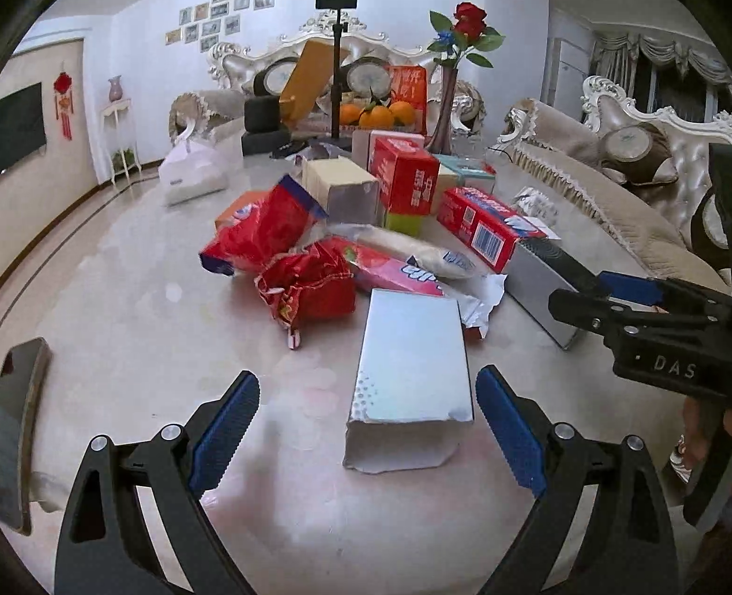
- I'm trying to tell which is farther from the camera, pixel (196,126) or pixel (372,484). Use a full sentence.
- In terms of distance to the camera, between pixel (196,126) and pixel (372,484) the larger belongs to pixel (196,126).
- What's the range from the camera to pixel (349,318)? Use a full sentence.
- From the lens, pixel (349,318) is about 17.3 cm away.
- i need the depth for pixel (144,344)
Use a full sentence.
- The distance between the lens and pixel (144,344) is 14.4 cm.
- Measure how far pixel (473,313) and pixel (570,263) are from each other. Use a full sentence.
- The real-world distance between pixel (473,313) and pixel (570,263) is approximately 8.2 cm.
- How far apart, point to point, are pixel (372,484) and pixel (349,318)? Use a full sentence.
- The Euclidean distance from pixel (372,484) to pixel (349,318) measures 9.7 cm.
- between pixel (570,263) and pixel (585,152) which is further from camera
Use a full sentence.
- Checking pixel (570,263) against pixel (585,152), the farther from the camera turns out to be pixel (585,152).
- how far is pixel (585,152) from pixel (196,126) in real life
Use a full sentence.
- Taking depth into account, pixel (196,126) and pixel (585,152) are 208.7 cm apart.
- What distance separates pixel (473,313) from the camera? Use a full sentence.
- Along the camera's viewing axis, pixel (473,313) is 16.9 cm out.
